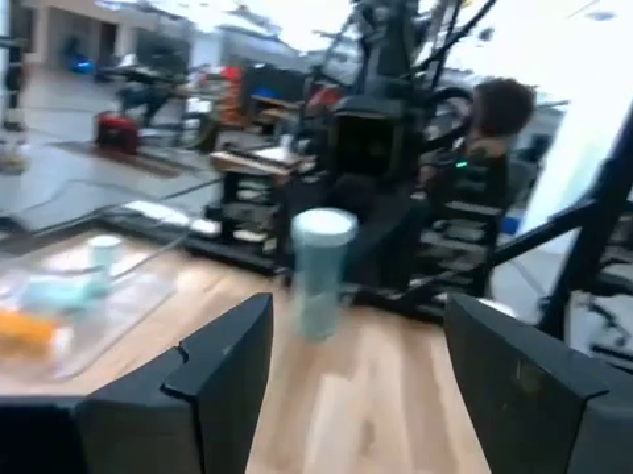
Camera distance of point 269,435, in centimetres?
36.5 centimetres.
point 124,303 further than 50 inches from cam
No.
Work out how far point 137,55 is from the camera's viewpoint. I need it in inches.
199.1 inches.
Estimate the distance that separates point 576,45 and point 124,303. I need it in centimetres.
478.7 centimetres.
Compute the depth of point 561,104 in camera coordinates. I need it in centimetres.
412.6 centimetres.
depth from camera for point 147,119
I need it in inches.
207.1 inches.
